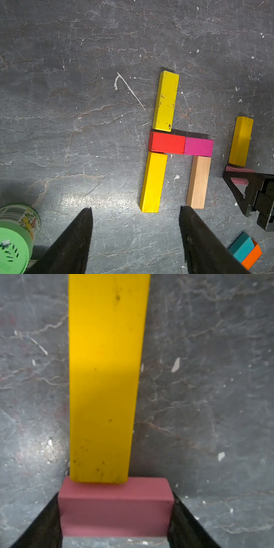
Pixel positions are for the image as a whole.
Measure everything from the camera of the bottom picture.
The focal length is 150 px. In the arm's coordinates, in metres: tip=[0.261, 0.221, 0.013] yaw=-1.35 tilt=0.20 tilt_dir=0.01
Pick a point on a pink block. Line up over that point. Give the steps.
Pink block: pixel (115, 511)
Going straight down, the gripper lands at: (120, 498)
Offset right in the image ≈ -0.003 m
Offset up in the image ≈ 0.007 m (measured parallel to the ground, though from here the point appears below the landing spot)
Image right, in the arm's axes = (cos(yaw), sin(yaw)) = (cos(-1.35), sin(-1.35)) = (0.219, -0.976)
Image up, in the arm's axes = (-sin(yaw), cos(yaw)) = (0.976, 0.219)
Move = offset right × image right + offset up × image up = -0.003 × (0.219, -0.976) + 0.007 × (0.976, 0.219) = (0.006, 0.004) m
New position = tip + move = (0.261, 0.221) + (0.006, 0.004) = (0.267, 0.225) m
Distance to move = √(0.006² + 0.004²) = 0.007 m
Lined up before moving (within 0.02 m)? 0.007 < 0.02, so yes
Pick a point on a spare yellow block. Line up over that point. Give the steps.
Spare yellow block: pixel (103, 380)
Going straight down, the gripper lands at: (120, 498)
Offset right in the image ≈ -0.008 m
Offset up in the image ≈ 0.068 m
Image right, in the arm's axes = (cos(yaw), sin(yaw)) = (cos(-1.35), sin(-1.35)) = (0.219, -0.976)
Image up, in the arm's axes = (-sin(yaw), cos(yaw)) = (0.976, 0.219)
Move = offset right × image right + offset up × image up = -0.008 × (0.219, -0.976) + 0.068 × (0.976, 0.219) = (0.065, 0.023) m
New position = tip + move = (0.261, 0.221) + (0.065, 0.023) = (0.326, 0.244) m
Distance to move = √(0.065² + 0.023²) = 0.069 m
Lined up before moving (within 0.02 m)? 0.069 ≥ 0.02, so no
